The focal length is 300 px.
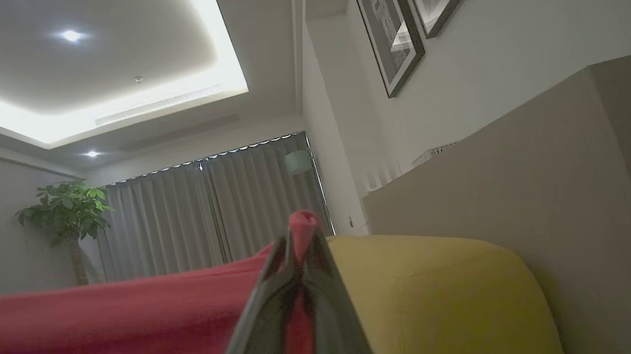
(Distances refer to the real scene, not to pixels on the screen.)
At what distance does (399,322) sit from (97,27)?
2.593 meters

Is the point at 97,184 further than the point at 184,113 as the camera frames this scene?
Yes

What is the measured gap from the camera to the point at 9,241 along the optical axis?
239.8 centimetres

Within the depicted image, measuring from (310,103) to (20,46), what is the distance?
2.235 meters

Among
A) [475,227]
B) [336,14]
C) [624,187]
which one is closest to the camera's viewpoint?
[624,187]

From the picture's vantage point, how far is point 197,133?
3.989 metres

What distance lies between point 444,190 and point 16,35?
2713 mm

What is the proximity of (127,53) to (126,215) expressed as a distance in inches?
89.38

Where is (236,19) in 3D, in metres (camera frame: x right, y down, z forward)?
(-0.598, -1.177, 2.323)

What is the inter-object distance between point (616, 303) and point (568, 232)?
0.400ft

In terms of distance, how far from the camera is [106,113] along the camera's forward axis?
9.818 feet

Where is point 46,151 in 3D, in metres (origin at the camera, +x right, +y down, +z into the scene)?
(-2.972, -0.300, 3.097)

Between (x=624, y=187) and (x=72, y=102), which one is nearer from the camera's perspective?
(x=624, y=187)

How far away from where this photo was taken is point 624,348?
0.424 meters

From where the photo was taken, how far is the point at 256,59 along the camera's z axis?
2845 millimetres

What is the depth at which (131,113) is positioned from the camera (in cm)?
305.6

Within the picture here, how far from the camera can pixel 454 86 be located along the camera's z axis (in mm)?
1174

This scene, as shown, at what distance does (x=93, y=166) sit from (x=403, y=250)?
450.1 cm

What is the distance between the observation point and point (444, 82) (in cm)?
124.2

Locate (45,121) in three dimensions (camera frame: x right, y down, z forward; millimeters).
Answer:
(-2662, -564, 2786)

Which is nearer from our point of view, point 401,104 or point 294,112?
point 401,104

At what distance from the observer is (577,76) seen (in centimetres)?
44.0

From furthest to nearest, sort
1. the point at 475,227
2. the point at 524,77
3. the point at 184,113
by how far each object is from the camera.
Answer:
the point at 184,113 → the point at 524,77 → the point at 475,227
